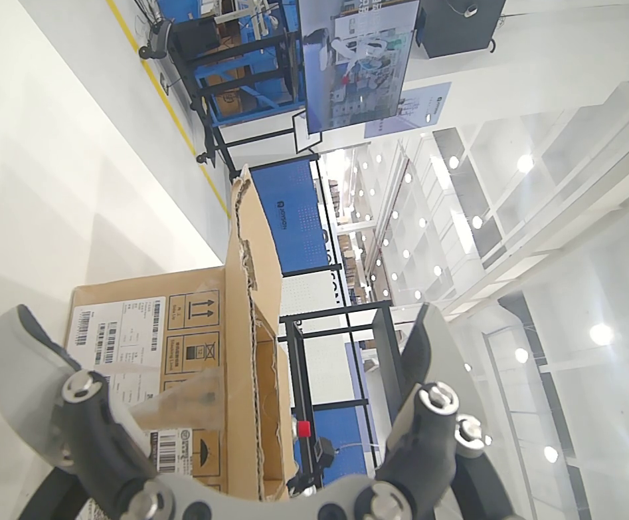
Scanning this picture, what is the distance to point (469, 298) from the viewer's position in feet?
17.410

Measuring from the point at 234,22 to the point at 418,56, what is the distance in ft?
5.937

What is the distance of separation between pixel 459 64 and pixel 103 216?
3.919 m

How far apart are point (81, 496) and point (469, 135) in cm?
559.2

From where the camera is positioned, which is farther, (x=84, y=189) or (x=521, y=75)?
(x=521, y=75)

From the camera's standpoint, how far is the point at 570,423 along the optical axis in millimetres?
4264

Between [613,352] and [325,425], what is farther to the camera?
[613,352]

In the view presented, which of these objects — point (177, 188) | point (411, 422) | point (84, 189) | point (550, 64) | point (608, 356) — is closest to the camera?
point (411, 422)

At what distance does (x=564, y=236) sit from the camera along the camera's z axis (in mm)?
4479

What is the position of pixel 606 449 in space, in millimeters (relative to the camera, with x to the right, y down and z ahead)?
(3616, 2307, 3906)

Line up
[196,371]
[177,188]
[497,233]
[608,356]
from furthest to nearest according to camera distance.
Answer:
1. [497,233]
2. [608,356]
3. [177,188]
4. [196,371]

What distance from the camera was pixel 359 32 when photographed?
2.412 m

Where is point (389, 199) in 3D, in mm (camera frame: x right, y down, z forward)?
(1265, -1026, 5786)

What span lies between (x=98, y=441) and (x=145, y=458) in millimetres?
12

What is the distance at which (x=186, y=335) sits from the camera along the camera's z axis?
24.7 cm

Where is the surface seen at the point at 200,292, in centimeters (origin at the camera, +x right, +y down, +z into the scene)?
(-9.9, 2.8, 26.7)

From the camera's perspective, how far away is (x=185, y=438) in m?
0.205

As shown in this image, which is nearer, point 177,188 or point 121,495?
point 121,495

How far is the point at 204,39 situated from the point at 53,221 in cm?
259.9

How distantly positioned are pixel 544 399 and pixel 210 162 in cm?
543.8

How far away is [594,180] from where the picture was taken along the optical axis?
4002mm

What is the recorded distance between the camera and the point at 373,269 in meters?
5.929

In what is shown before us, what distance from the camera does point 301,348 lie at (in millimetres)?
1345
